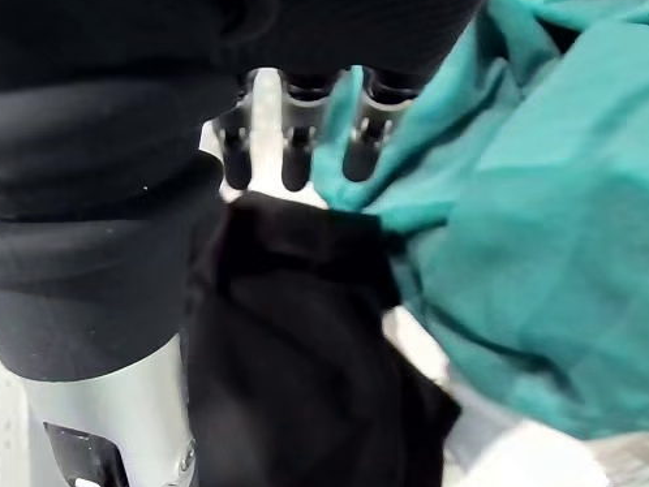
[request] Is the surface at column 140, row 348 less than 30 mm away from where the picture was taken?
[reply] no
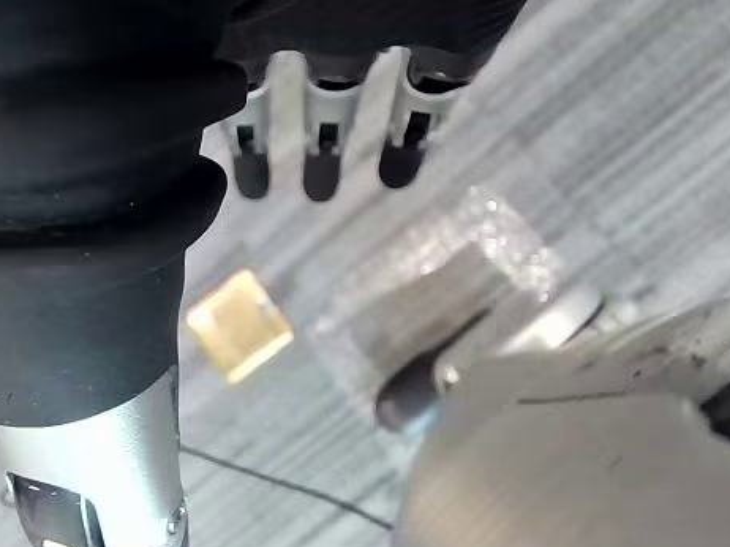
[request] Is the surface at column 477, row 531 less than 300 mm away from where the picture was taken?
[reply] yes
